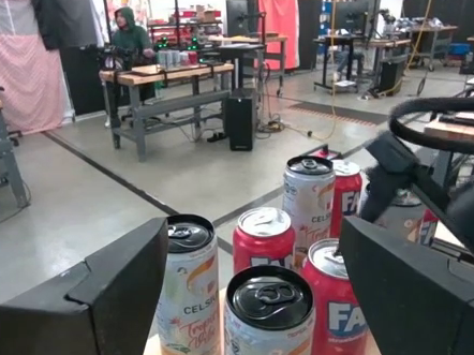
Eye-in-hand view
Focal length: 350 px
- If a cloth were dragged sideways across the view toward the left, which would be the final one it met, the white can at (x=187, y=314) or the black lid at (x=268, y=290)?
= the white can
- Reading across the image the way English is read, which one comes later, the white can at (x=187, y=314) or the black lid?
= the black lid
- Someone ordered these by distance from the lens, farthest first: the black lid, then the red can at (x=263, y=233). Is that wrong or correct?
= wrong
